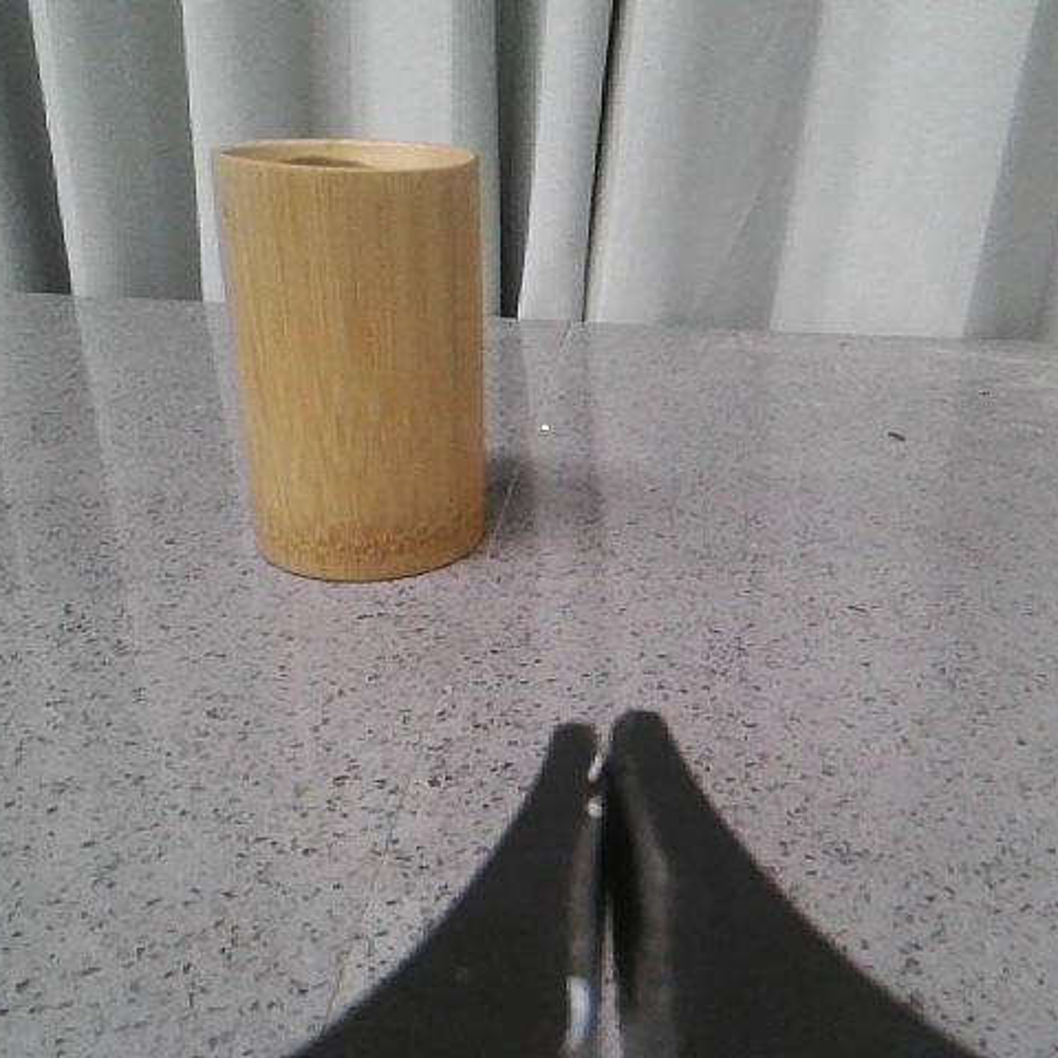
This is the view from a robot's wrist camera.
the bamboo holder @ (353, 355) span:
15cm
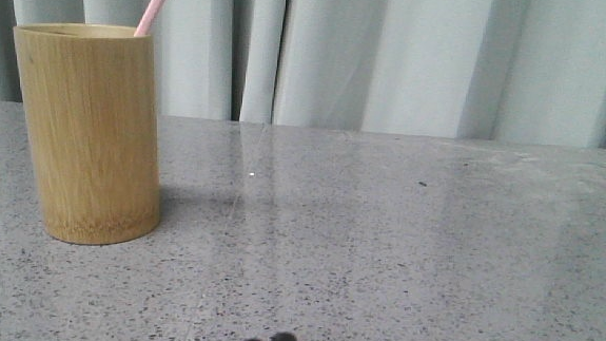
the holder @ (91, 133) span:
15cm
